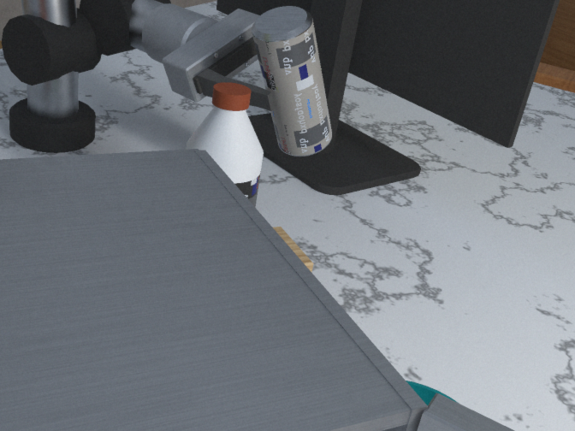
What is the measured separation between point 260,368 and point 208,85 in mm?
461

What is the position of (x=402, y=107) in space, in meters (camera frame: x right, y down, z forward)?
(0.178, -0.168, 1.143)

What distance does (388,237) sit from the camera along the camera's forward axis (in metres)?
0.760

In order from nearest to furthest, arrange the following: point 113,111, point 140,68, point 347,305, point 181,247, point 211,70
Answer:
point 181,247
point 347,305
point 211,70
point 113,111
point 140,68

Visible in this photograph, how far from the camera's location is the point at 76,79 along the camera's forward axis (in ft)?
2.672

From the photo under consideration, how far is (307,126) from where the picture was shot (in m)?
0.670

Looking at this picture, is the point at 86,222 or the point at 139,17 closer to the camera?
the point at 86,222

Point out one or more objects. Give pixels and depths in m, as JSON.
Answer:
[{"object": "monitor", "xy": [417, 64], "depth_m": 0.784}, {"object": "can", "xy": [293, 79], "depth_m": 0.634}]

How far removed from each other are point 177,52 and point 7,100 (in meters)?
0.336

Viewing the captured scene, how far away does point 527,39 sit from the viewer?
68.0 cm

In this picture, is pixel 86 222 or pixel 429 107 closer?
pixel 86 222

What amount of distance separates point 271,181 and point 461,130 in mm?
384

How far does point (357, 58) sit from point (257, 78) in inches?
13.38

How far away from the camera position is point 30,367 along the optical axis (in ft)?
0.817

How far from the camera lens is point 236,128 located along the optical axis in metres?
0.578

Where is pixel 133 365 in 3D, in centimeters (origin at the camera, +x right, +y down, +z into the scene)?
(-5.5, 5.3, 25.8)

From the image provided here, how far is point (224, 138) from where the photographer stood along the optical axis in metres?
0.576

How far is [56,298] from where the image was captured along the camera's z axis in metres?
0.285
